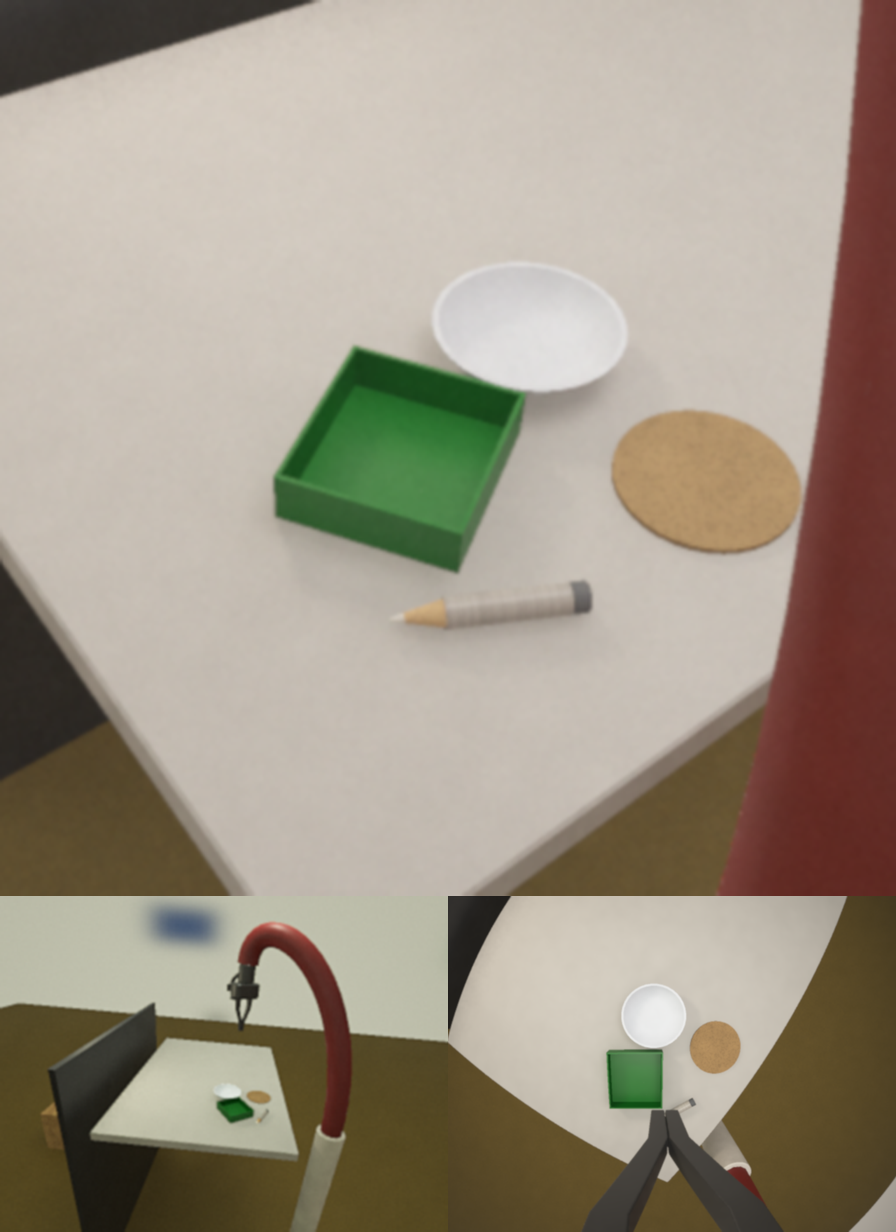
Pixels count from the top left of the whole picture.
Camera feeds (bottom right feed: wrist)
dist the tray located at column 634, row 1079 to the bowl located at column 653, row 1015 = 12 centimetres
the coaster located at column 714, row 1047 observed depth = 43 centimetres
estimated depth of the bowl located at column 653, row 1015 = 40 centimetres
point column 852, row 977 or point column 471, row 1015 nearer camera = point column 471, row 1015
the marker located at column 685, row 1105 camera range = 44 centimetres
